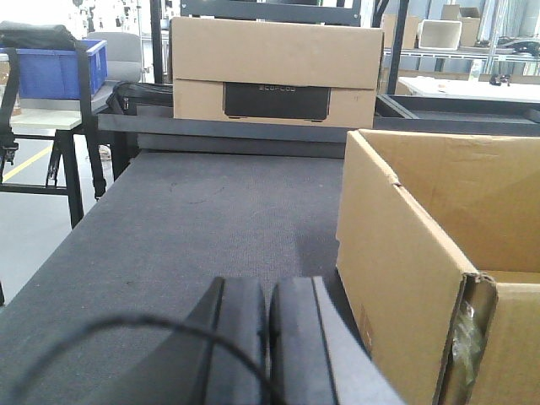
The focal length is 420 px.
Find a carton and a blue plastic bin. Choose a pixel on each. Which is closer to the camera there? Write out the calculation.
Carton: pixel (240, 71), depth ≈ 95.2 cm
Blue plastic bin: pixel (49, 76), depth ≈ 140.7 cm
Comparison: 95.2 < 140.7
Closer to the camera: carton
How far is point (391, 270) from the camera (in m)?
0.35
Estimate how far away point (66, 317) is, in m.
0.48
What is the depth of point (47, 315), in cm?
48.2
